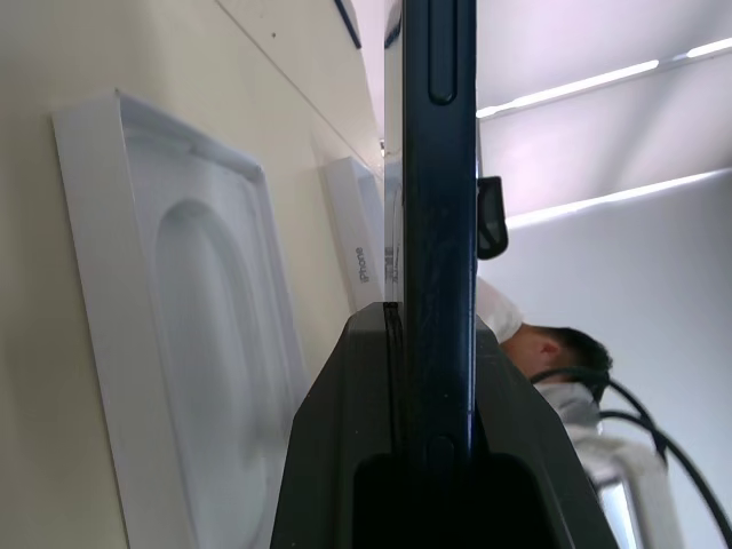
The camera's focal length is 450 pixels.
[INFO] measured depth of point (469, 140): 5.9 cm
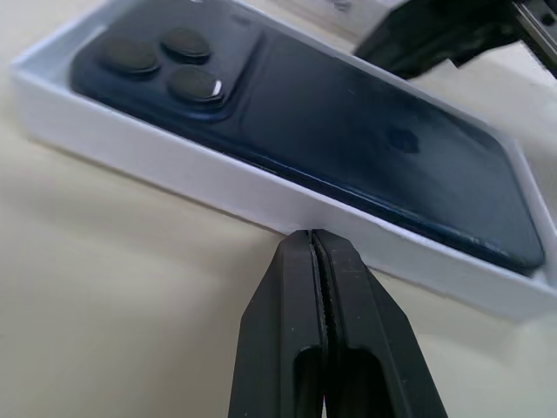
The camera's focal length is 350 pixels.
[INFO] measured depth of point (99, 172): 10.2 cm
